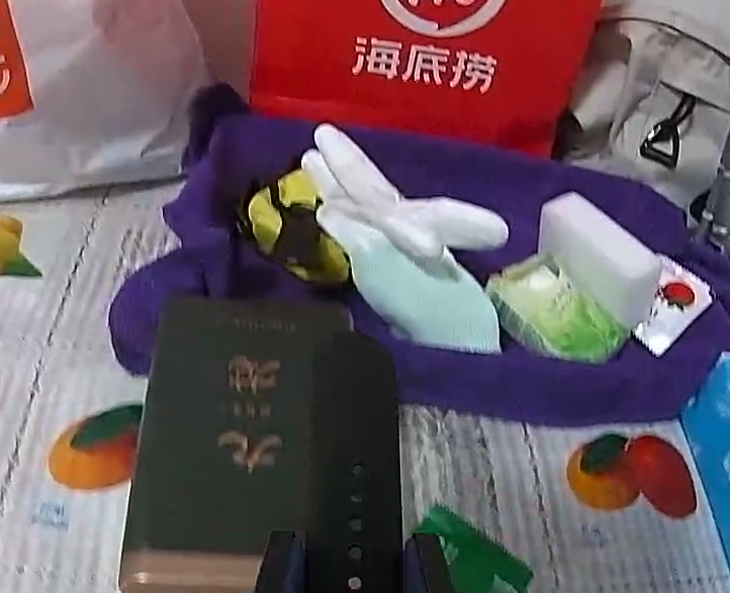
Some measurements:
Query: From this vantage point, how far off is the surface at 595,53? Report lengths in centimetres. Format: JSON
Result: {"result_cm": 45.3}
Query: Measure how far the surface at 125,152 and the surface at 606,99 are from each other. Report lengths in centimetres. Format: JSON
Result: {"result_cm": 35.3}
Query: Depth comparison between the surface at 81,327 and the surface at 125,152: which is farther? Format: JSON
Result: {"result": "surface at 125,152"}
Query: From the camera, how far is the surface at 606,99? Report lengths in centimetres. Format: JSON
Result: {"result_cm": 45.1}
